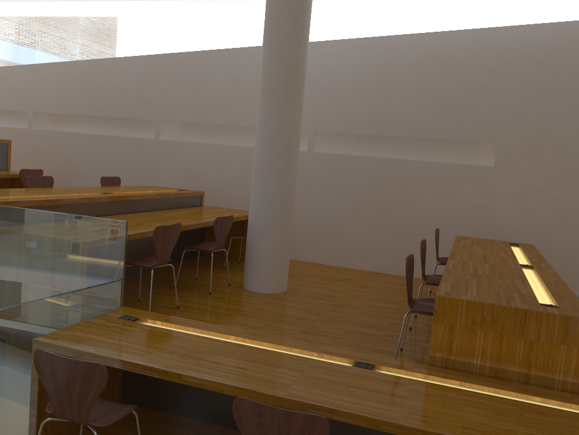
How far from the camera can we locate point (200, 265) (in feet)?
20.3

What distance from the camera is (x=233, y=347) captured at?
2.93 metres

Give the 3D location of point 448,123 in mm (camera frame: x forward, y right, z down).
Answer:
(6301, 1828, -1071)

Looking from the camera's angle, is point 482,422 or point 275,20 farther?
point 275,20

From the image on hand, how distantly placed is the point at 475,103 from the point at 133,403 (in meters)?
4.78

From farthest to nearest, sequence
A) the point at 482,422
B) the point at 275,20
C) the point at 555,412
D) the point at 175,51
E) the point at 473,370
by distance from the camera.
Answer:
the point at 175,51 → the point at 275,20 → the point at 473,370 → the point at 555,412 → the point at 482,422

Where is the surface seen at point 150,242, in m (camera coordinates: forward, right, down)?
(5.67, -1.43, 0.26)

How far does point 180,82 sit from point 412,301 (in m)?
4.96

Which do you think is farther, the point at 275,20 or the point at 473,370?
the point at 275,20

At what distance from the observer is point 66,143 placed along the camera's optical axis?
26.3ft

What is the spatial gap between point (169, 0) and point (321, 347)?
5889 mm

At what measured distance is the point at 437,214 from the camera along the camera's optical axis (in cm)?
641

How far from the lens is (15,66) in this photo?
823cm

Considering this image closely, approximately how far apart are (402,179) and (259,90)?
228 centimetres

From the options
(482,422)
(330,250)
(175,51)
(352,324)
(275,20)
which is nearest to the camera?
(482,422)

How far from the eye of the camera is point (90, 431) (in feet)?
10.2

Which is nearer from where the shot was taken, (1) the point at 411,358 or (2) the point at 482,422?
(2) the point at 482,422

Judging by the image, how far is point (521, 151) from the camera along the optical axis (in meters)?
6.08

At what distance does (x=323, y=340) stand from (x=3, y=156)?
5549 millimetres

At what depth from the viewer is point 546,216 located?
604 centimetres

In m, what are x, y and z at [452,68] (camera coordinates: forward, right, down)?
(6.25, 1.86, -1.70)

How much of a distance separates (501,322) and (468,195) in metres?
3.70

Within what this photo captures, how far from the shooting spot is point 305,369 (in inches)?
107
